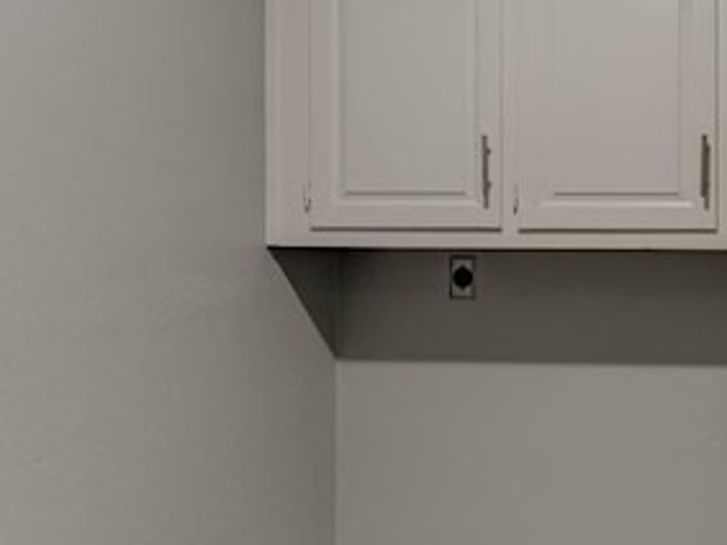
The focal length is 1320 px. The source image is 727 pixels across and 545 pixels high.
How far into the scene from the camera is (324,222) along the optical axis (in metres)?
3.03

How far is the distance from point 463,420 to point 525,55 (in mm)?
946

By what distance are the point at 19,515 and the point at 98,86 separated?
71 centimetres

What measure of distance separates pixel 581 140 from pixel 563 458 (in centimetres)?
84

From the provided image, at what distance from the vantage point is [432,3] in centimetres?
299

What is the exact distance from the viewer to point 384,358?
3.38 metres

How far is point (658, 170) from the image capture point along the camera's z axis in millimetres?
2889

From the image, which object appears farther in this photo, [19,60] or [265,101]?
[265,101]

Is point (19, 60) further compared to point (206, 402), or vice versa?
point (206, 402)

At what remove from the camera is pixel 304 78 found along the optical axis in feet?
10.0

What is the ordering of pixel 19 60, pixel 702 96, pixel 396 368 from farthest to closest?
pixel 396 368 > pixel 702 96 > pixel 19 60

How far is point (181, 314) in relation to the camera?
250cm

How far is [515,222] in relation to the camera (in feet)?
9.70

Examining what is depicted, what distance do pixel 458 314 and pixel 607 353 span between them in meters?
0.39

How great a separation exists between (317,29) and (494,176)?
527 mm

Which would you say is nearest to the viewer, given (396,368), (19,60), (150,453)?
(19,60)

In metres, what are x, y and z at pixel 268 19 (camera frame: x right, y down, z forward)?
(-0.21, -0.57, 3.06)

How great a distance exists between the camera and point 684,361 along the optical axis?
3.23 metres

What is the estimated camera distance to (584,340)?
3.28 metres

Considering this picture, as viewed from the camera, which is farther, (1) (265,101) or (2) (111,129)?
(1) (265,101)

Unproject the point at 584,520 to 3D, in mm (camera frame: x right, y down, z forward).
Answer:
(556, 623, 3274)

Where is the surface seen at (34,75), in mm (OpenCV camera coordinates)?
(-487, -290, 2001)

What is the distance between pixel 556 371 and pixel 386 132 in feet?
2.50
